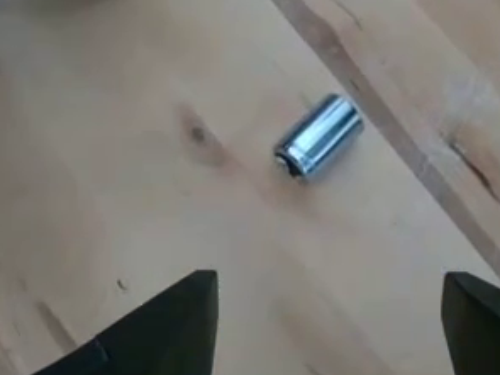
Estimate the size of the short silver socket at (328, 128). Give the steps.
Real size: about 3.0 cm
Opposite edges: (286, 171), (353, 104)
Apparent size = sqrt((353 - 286)^2 + (171 - 104)^2) = 95 px
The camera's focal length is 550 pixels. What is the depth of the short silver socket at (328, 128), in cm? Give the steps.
Depth = focal length * real size / apparent size = 550 * 3.0 / 95 = 17.4 cm
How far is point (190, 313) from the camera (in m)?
0.083
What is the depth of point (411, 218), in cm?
17.6
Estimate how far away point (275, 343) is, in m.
0.163
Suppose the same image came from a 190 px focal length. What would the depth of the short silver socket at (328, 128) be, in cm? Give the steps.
Depth = focal length * real size / apparent size = 190 * 3.0 / 95 = 6.0 cm
